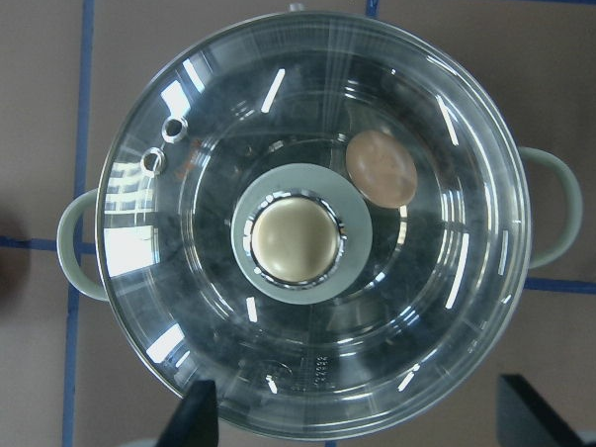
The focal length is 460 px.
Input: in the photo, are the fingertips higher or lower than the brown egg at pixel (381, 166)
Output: lower
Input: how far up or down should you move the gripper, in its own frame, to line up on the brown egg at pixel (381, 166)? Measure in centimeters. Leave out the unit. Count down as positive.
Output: -7.9
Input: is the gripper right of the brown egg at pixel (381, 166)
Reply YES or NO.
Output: NO
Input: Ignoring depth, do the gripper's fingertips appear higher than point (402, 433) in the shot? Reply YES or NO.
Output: YES
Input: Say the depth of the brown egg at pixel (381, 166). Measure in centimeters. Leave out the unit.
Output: 29.1
